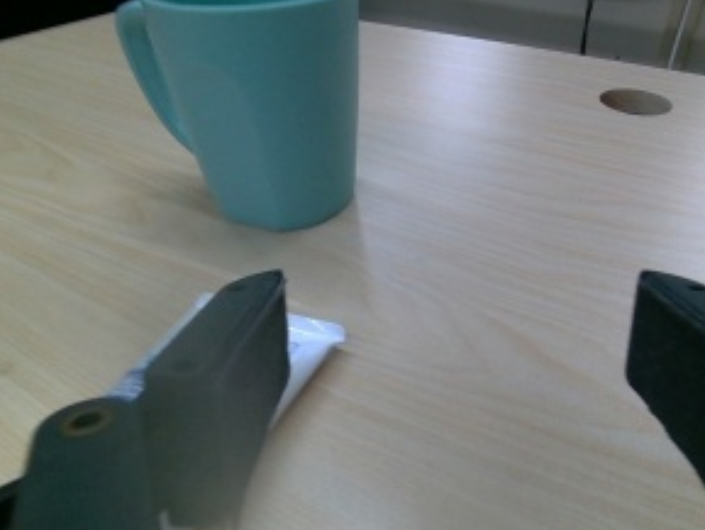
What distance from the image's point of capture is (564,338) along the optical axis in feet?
0.632

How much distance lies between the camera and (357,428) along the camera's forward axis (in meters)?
0.170

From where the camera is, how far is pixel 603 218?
25.1 centimetres

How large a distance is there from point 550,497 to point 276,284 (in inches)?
4.21

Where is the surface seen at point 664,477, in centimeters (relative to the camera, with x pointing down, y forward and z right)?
(6.3, 14.6, 9.2)

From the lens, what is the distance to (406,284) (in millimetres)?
223

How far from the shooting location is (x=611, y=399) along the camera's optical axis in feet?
0.556

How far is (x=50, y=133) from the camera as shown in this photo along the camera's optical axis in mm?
365

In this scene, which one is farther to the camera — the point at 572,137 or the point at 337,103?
the point at 572,137

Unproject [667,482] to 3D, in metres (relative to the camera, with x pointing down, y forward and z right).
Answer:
(0.064, 0.145, 0.093)

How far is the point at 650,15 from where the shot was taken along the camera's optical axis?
1199mm

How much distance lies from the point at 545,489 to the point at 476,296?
3.32 inches

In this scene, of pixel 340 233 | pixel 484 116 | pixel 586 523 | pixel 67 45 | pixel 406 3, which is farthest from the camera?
pixel 406 3

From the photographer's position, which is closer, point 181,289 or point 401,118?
point 181,289

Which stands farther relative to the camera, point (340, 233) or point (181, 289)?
point (340, 233)

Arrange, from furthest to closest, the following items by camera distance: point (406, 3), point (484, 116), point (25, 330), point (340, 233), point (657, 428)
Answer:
point (406, 3) > point (484, 116) > point (340, 233) > point (25, 330) > point (657, 428)

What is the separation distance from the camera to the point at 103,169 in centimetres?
32.0

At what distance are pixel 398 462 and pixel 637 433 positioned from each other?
7.7 cm

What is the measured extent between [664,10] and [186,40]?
135.8cm

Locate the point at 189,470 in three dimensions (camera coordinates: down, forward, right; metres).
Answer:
(0.027, 0.071, -0.021)

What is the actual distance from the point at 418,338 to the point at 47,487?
0.153 meters

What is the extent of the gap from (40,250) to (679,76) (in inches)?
17.57

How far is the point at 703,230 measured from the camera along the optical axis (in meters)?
0.239
